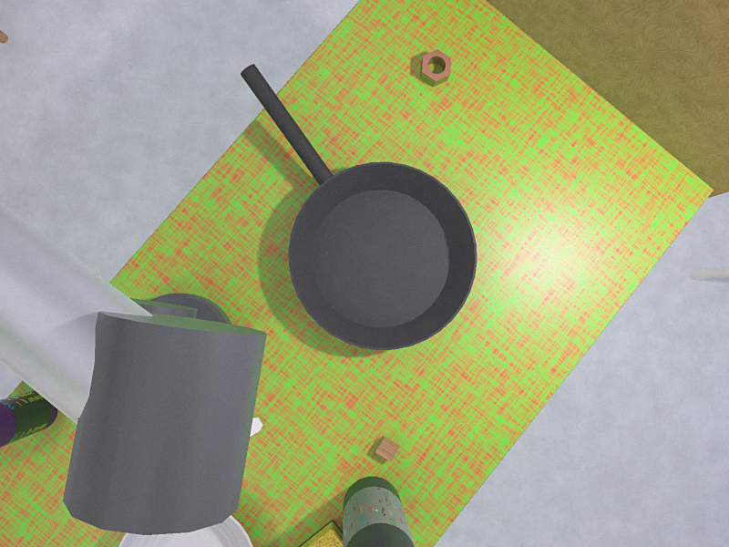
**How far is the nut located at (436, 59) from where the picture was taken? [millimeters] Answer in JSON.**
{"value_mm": 719}

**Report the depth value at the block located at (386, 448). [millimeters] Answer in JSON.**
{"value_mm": 680}

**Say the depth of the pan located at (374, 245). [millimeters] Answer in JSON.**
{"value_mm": 706}

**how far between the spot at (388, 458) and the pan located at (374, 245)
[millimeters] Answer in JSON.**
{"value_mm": 278}

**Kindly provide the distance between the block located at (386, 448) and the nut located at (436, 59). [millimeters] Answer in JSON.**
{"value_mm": 527}

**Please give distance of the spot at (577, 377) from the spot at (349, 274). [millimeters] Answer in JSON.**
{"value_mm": 1080}

